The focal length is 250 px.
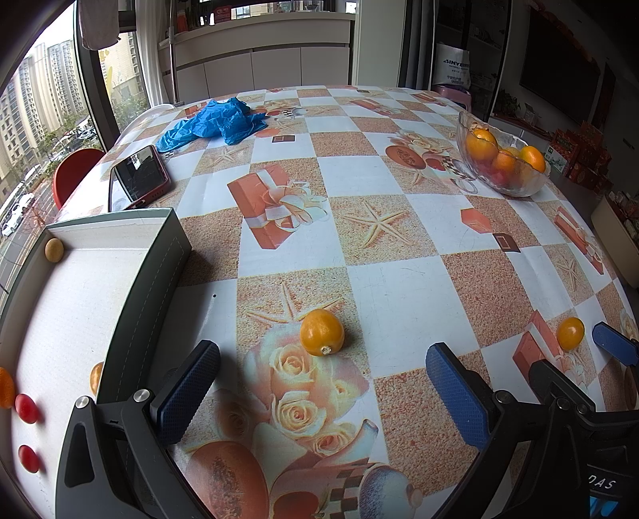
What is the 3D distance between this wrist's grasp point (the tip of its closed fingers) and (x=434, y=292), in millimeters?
69

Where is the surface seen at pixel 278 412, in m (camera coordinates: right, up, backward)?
(-0.020, -0.062, -0.096)

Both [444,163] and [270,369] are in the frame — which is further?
[444,163]

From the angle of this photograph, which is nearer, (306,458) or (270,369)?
(306,458)

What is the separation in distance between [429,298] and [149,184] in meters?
0.26

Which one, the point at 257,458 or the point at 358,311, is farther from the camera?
the point at 358,311

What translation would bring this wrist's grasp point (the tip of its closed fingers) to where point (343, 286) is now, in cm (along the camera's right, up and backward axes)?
(1.2, 2.8, -0.5)

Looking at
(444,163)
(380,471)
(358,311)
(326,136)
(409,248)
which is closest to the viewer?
(380,471)

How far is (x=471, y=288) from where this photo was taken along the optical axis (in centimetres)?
13.4

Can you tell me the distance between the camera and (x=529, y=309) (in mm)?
124

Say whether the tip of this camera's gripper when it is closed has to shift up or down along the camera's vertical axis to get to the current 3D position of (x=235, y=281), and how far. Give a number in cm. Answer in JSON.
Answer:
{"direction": "up", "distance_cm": 3.0}

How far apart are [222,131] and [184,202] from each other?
0.372ft

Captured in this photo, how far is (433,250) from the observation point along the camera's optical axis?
0.15 m

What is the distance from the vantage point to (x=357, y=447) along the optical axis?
0.09m

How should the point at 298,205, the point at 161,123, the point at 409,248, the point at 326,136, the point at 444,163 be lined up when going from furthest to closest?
the point at 161,123 > the point at 326,136 > the point at 444,163 > the point at 298,205 > the point at 409,248

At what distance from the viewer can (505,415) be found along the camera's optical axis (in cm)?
5.0

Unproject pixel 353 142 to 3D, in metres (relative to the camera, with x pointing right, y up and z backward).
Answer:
(0.034, 0.144, -0.242)

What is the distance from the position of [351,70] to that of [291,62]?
0.37m

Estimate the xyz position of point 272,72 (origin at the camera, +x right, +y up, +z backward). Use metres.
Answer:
(-0.290, 1.174, -1.071)

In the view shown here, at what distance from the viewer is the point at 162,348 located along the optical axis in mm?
110

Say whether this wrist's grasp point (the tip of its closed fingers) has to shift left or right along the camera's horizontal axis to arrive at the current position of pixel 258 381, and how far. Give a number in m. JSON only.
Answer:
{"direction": "left", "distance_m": 0.029}

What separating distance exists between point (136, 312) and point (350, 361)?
107 millimetres

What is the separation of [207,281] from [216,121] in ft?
0.70

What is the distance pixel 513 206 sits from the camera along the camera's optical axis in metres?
0.19

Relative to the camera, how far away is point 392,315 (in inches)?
4.90

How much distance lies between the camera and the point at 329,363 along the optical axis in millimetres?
110

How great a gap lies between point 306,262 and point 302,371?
0.207ft
